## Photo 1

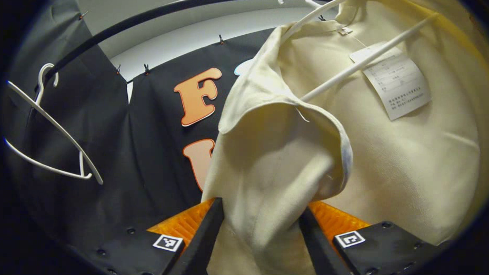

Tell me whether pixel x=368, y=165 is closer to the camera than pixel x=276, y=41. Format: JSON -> {"result": true}
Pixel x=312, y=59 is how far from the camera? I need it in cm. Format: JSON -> {"result_cm": 14.6}
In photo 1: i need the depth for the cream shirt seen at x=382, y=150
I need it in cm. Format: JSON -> {"result_cm": 9.5}
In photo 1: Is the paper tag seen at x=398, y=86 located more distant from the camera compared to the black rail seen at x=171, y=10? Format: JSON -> {"result": false}
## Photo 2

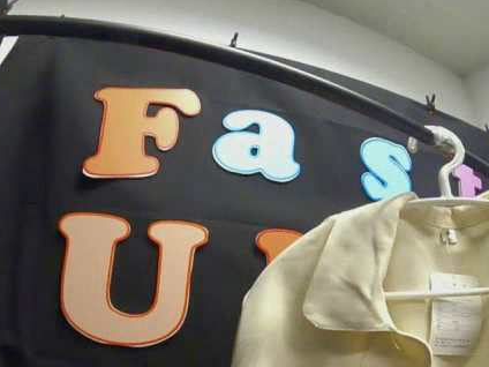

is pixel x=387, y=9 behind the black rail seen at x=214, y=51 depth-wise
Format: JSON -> {"result": true}
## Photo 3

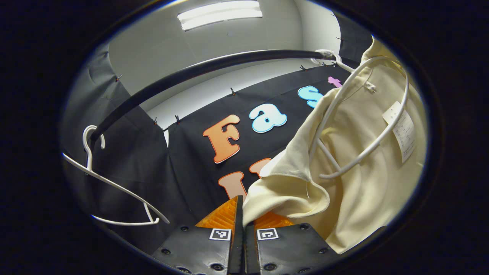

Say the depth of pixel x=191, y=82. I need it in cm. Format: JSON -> {"result_cm": 133.1}
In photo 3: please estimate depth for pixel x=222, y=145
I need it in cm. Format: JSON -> {"result_cm": 73.5}
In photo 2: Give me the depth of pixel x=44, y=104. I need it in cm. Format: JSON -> {"result_cm": 84.2}
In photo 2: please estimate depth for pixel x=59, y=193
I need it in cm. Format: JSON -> {"result_cm": 75.9}
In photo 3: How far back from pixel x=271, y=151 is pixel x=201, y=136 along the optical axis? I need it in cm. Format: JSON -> {"result_cm": 17.8}
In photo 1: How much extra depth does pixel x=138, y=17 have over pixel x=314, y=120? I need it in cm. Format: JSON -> {"result_cm": 2.7}
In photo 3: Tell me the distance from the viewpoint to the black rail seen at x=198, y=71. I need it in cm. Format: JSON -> {"result_cm": 11.0}
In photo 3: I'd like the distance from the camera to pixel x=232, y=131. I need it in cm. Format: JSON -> {"result_cm": 76.8}
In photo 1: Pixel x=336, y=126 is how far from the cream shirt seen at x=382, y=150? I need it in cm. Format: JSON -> {"result_cm": 5.3}
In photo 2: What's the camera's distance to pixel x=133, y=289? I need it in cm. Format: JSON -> {"result_cm": 70.6}
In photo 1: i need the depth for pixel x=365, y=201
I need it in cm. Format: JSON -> {"result_cm": 9.9}
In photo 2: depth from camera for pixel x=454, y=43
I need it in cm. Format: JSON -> {"result_cm": 211.8}
